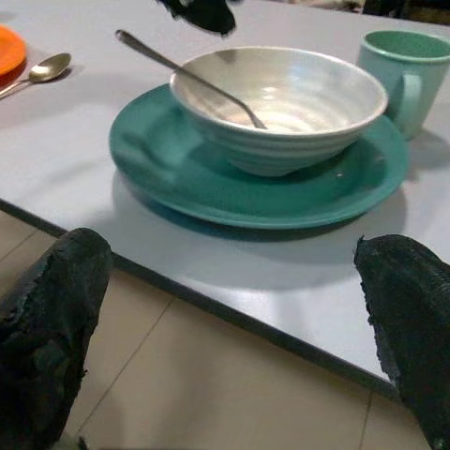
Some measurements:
**Compared to 20 cm, is the bowl at (314, 100) wider?**
no

**Any idea how far the plate at (185, 172) is from the gold spoon at (52, 67) in centimetres? No need to be exact.**
around 26 cm

**Distance from camera: which is greater, the gold spoon at (52, 67) or the bowl at (314, 100)?**
the gold spoon

